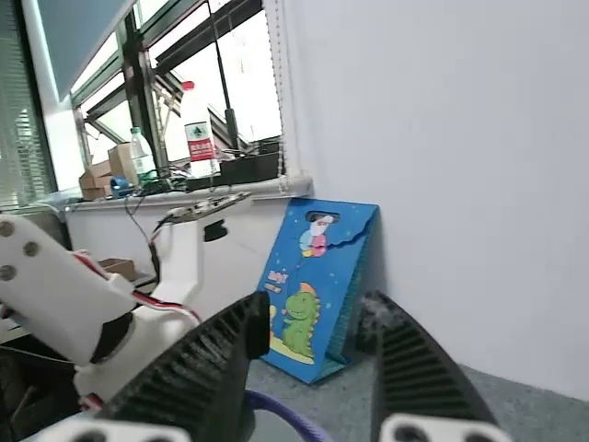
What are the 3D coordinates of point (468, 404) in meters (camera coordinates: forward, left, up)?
(0.080, -0.032, -0.035)

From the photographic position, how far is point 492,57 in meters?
0.45

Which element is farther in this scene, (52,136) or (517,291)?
(52,136)

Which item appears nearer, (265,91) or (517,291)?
(517,291)

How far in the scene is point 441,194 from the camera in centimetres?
52.3

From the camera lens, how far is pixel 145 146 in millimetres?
1401

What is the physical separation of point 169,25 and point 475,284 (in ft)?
3.94

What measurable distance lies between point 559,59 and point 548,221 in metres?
0.16

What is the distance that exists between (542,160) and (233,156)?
73.7 cm

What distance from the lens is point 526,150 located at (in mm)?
440

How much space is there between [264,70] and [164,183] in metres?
0.46

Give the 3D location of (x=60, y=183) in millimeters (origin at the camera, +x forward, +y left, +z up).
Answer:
(2234, 1306, 203)

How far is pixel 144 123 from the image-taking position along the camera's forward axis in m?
1.49

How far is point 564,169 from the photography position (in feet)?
1.37

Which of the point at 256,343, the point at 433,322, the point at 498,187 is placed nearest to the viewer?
the point at 256,343

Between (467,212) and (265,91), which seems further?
(265,91)

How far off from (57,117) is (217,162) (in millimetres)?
1706

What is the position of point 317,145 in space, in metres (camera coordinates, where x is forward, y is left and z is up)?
(0.669, -0.021, 0.122)

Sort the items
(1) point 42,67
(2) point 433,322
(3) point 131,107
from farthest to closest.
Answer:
(1) point 42,67
(3) point 131,107
(2) point 433,322

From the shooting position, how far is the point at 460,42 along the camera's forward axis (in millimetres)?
472

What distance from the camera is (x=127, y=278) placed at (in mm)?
1274

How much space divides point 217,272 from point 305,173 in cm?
40.4

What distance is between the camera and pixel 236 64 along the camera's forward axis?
3.375 ft
